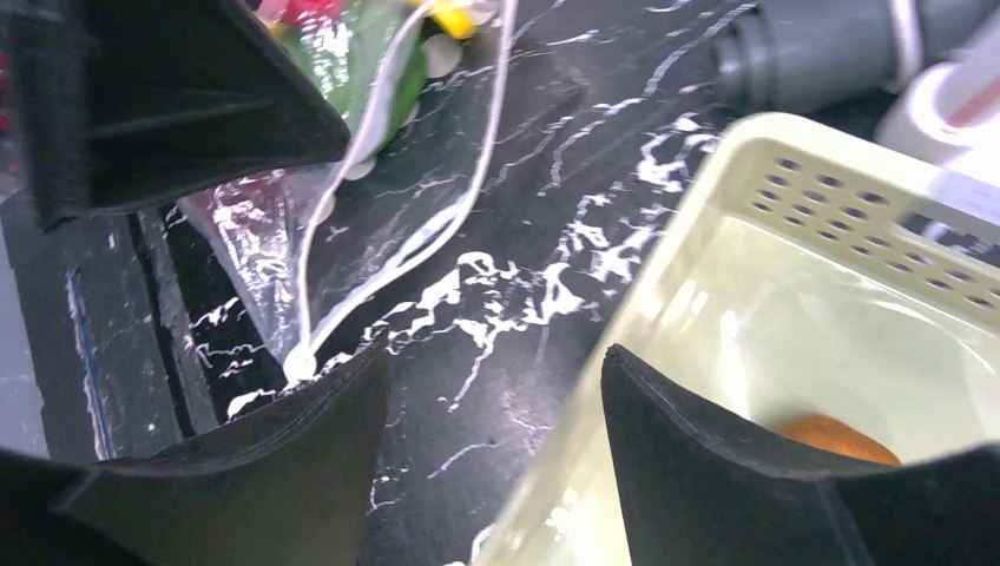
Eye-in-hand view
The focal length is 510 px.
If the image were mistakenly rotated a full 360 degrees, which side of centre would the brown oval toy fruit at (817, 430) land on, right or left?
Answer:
right
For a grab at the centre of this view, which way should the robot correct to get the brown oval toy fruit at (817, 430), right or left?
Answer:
right
